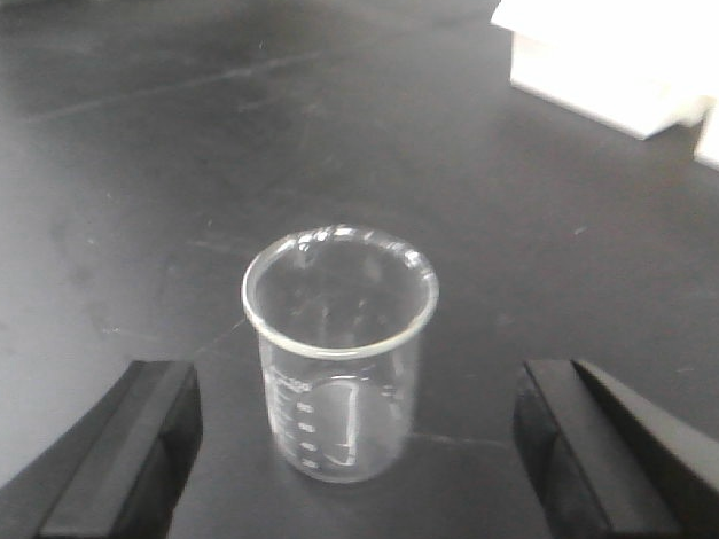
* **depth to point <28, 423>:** 0.217 m
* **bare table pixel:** <164, 143>
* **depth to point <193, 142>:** 0.391 m
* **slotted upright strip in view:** no
